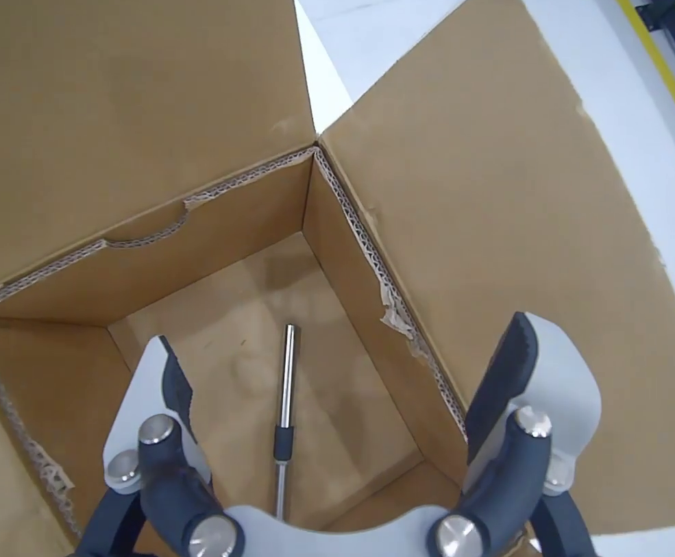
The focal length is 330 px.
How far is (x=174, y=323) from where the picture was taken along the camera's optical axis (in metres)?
0.326

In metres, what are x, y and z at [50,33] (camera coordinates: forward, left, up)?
(0.122, 0.105, 0.090)

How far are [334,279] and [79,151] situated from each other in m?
0.215

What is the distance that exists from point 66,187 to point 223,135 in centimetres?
7.9

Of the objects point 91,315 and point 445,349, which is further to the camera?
point 91,315

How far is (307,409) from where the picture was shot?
1.080 ft

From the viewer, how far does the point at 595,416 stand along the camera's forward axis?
0.229 feet

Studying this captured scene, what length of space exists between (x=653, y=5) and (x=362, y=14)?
4.730 ft

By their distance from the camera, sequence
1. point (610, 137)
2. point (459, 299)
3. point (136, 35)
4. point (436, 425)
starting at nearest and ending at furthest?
point (136, 35) → point (459, 299) → point (436, 425) → point (610, 137)

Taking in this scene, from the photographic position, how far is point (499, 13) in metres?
0.151

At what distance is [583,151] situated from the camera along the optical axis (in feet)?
0.466

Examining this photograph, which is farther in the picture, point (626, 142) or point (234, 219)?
point (626, 142)

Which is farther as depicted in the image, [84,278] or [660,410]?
[84,278]

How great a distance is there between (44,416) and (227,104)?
208mm

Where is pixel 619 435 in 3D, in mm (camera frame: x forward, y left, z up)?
(154, -145, -81)

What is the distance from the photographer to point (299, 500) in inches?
12.37

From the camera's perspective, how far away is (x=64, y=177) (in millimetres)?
159

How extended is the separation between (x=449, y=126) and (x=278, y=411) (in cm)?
27.9

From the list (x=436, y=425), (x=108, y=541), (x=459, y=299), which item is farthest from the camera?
(x=436, y=425)

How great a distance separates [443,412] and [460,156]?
6.30 inches

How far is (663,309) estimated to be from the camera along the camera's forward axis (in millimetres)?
136

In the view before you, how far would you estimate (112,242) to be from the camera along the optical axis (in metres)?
0.197

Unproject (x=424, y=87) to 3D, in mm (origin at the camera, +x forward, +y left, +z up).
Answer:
(176, -45, 99)
